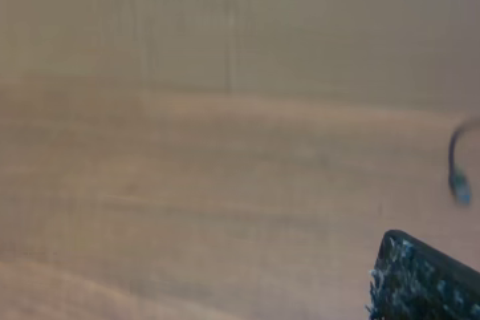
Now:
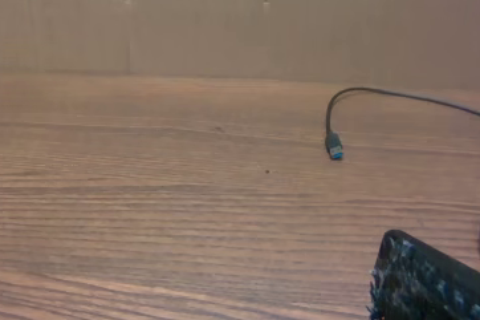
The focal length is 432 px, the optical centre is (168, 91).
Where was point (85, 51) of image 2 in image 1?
[185, 69]
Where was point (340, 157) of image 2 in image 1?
[468, 198]
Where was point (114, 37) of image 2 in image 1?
[215, 57]
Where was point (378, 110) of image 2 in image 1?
out of view
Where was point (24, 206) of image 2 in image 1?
[126, 223]
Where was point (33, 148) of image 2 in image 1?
[135, 164]
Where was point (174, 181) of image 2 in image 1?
[277, 210]
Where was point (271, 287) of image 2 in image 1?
out of view
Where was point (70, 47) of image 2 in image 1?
[171, 65]
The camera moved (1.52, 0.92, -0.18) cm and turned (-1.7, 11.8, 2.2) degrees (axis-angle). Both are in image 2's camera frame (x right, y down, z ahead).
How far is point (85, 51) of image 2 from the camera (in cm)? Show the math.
In image 1: (185, 69)
Lens distortion: small
Corrected for the turn = (185, 69) rotated by (1.7, -11.8, -2.2) degrees = (94, 57)
Parallax in x = 94 − 85 = 9 px, too small to triangulate
Depth ≈ 65.7 cm
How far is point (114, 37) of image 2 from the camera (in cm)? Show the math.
In image 1: (215, 57)
Lens distortion: small
Corrected for the turn = (215, 57) rotated by (1.7, -11.8, -2.2) degrees = (124, 44)
Parallax in x = 124 − 114 = 10 px
Pixels from centre = 124 − 168 = -44 px
Depth = (focal length × move right − pixels from centre × move ahead) ÷ parallax = (432 × 1.52 − (-44) × (-0.18)) ÷ 10 = (656.64 − 7.92) ÷ 10 = 648.72 ÷ 10 = 64.9 cm
